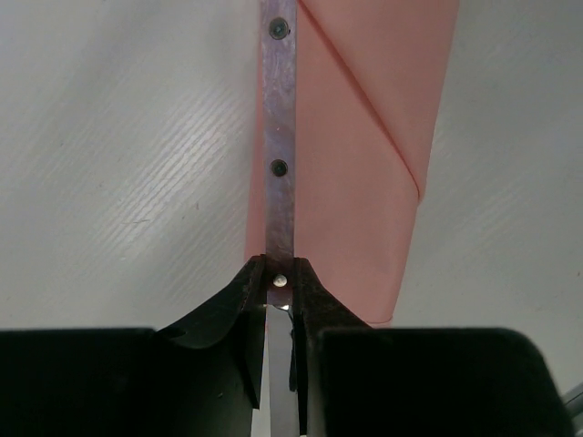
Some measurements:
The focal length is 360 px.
the point at (491,180) depth:
7 inches
closer to camera (the point at (209,336) vs the point at (19,292)):
the point at (209,336)
front-most of the point at (58,219), the point at (167,37):
the point at (167,37)
d(the point at (19,292), the point at (209,336)):
7 inches
measured depth of the point at (210,161):
7 inches
